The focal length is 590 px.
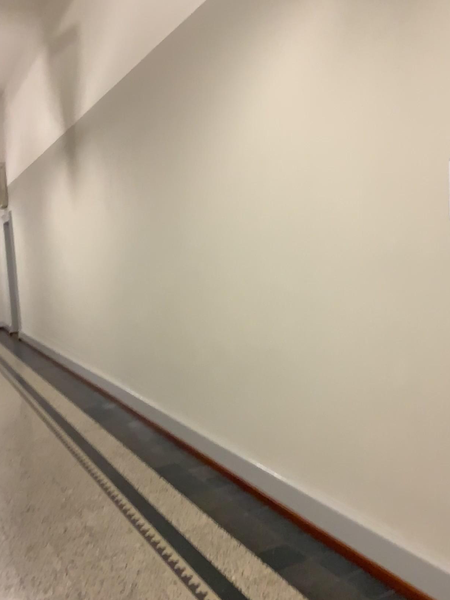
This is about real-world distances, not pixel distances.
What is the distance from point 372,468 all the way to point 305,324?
29.9 inches

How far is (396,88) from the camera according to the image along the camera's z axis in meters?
2.27

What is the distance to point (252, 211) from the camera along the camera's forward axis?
10.9 feet

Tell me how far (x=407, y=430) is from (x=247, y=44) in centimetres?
220

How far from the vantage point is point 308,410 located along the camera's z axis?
2.99m

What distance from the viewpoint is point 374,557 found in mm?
2556

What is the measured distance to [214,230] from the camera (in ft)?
12.2

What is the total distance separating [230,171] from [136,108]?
179cm

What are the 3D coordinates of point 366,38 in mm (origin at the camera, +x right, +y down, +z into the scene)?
(578, -1066, 2398)

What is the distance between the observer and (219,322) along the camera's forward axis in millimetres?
3761

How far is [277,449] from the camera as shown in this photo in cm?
329

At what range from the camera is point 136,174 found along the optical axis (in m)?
4.94

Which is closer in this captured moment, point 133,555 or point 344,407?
point 344,407

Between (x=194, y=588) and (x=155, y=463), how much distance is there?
1.69 meters

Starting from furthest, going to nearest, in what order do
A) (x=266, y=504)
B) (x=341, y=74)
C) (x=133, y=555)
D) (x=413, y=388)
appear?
(x=266, y=504) → (x=133, y=555) → (x=341, y=74) → (x=413, y=388)

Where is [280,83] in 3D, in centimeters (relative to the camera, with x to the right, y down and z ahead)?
(28, -109, 297)

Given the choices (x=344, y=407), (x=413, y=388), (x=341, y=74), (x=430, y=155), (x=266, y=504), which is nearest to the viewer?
(x=430, y=155)

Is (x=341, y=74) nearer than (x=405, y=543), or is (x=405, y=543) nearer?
(x=405, y=543)

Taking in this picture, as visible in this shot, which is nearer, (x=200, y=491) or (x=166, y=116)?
(x=200, y=491)

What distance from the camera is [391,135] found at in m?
2.32

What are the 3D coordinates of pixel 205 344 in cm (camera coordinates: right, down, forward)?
(-13, 30, 396)

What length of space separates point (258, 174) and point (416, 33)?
48.3 inches

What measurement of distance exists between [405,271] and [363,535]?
3.95 ft
